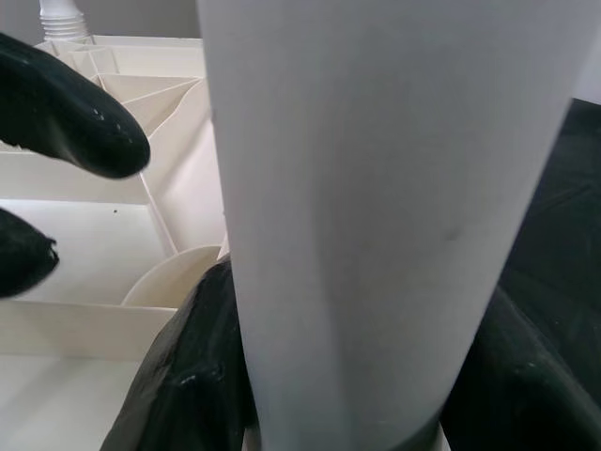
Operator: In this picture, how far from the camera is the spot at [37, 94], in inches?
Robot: ~3.8 in.
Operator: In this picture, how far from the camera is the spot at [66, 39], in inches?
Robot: ~18.4 in.
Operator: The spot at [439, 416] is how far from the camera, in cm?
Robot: ~6.2 cm.
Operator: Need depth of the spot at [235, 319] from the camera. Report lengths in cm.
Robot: ~6.2 cm.
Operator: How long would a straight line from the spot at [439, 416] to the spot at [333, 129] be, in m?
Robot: ~0.049 m.
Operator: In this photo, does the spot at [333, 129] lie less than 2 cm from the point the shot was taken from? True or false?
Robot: False.
